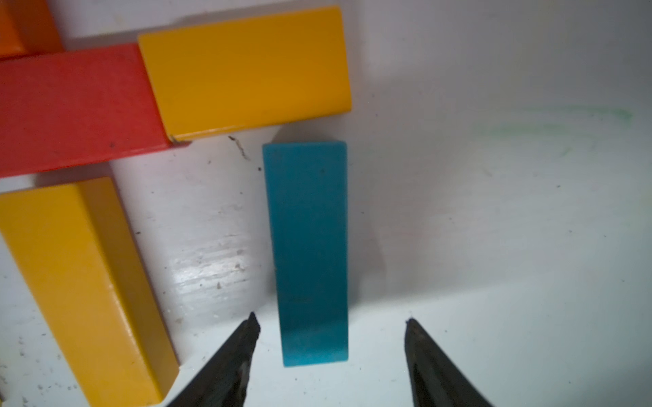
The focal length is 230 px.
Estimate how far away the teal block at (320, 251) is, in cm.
8.7
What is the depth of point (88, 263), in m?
0.08
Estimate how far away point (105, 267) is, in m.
0.08
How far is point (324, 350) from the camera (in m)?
0.10
